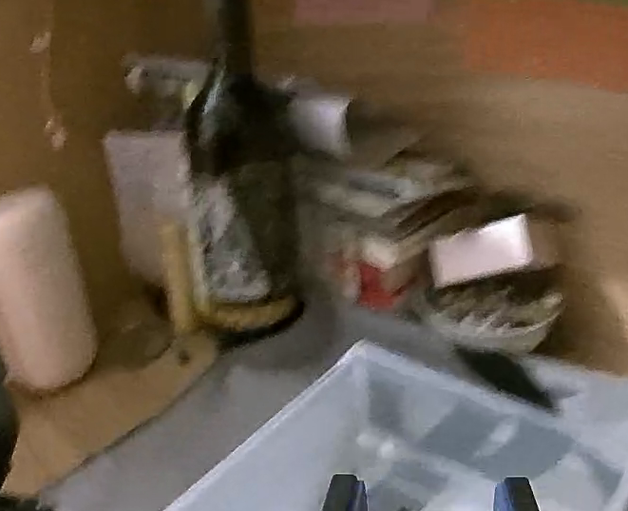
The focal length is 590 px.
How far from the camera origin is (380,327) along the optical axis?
0.420m

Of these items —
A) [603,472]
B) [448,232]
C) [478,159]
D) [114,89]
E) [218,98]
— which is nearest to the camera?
[603,472]

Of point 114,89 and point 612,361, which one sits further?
point 114,89

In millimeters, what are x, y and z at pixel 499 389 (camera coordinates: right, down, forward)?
(124, 89, 373)

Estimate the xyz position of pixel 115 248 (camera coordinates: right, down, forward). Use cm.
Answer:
(-19.0, -1.1, 54.1)

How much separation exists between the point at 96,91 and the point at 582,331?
0.464 meters

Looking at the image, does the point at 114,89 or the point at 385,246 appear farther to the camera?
the point at 114,89

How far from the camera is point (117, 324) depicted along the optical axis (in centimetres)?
54.1

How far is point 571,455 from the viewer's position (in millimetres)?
247

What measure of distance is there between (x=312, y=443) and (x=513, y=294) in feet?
0.630

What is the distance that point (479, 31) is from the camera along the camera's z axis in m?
0.421

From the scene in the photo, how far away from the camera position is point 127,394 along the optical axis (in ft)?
1.455

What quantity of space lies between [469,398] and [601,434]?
0.415 feet

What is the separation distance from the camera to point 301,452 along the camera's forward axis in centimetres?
29.1

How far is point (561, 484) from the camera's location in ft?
0.846

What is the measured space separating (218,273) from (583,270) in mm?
276

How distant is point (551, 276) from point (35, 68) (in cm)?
45.1

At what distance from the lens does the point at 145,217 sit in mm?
522

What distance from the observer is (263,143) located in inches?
14.83

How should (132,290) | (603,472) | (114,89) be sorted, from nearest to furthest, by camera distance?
(603,472), (114,89), (132,290)

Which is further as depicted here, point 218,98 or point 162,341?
point 162,341

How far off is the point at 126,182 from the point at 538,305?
0.364 m

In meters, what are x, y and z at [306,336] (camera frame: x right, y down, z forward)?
(-0.006, 0.058, 0.427)
